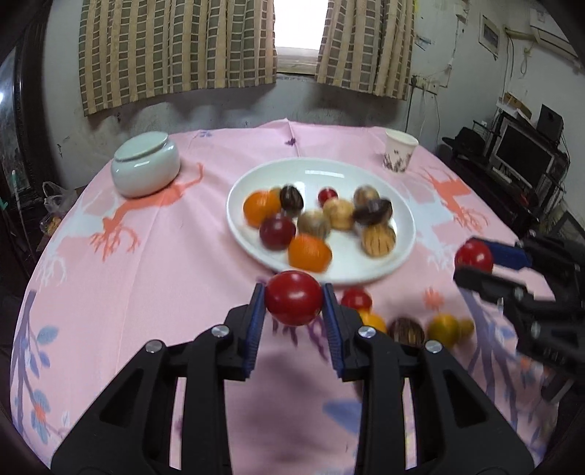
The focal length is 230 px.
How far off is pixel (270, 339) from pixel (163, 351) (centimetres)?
approximately 14.0 centimeters
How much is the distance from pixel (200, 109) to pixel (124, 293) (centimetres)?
approximately 91.5 centimeters
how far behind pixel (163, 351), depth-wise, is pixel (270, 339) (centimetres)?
approximately 12.6 centimeters
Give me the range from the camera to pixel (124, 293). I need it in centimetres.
approximately 19.3 centimeters
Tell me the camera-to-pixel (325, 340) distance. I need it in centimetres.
approximately 18.9 centimeters
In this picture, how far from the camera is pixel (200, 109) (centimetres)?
approximately 83.4 centimeters
